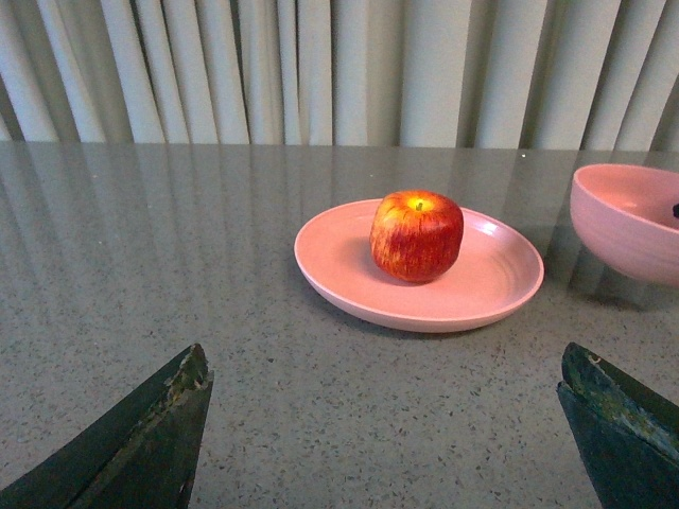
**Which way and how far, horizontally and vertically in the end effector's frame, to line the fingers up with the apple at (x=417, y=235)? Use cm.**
4.6 centimeters to the right, 6.5 centimeters down

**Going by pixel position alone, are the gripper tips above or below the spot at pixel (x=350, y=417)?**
above

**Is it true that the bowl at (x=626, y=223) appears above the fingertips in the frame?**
yes

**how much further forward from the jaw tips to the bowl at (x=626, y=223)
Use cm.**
about 17.1 centimeters

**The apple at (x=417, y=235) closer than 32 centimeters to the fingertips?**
yes

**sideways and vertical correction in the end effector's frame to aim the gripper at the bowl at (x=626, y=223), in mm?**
178 millimeters to the right, 46 millimeters down

